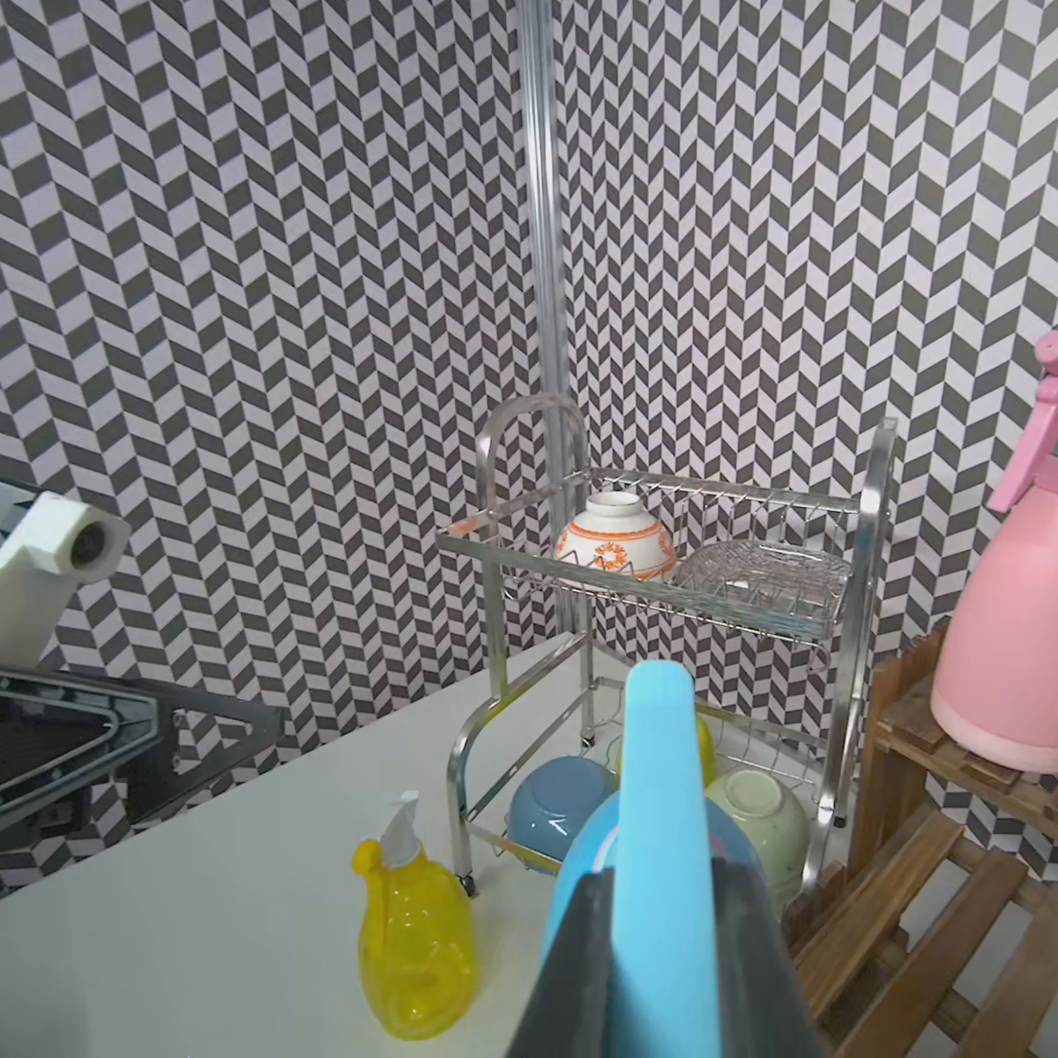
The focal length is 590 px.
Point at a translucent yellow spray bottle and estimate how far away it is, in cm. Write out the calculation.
Location: (414, 935)
Edge pixels: (363, 922), (469, 907)
Apparent span = sqrt((469 - 363)^2 + (922 - 907)^2) = 107 px
Actual span: about 7.9 cm
Depth = focal length * actual span / apparent span = 590 * 7.9 / 107 = 43.6 cm
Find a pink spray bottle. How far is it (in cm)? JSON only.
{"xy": [1026, 674], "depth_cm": 29.3}
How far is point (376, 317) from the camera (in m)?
0.72
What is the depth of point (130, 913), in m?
0.54
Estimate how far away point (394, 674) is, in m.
0.87
